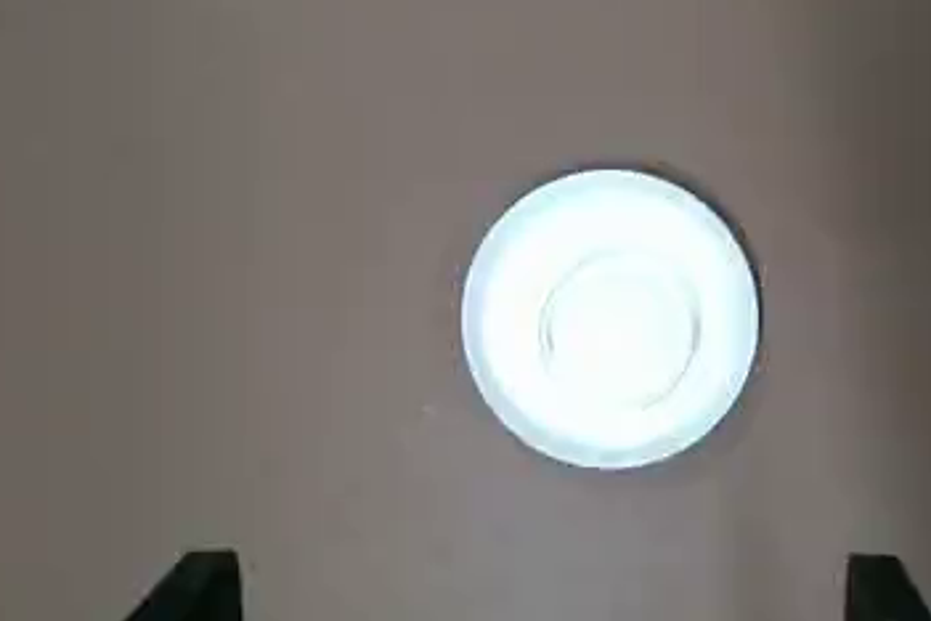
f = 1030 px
Question: What's the actual width across the white disc?
Answer: Looks like 18.6 centimeters.

Question: In this picture, how far from the camera is the white disc?
Answer: It's 65.7 centimeters away.

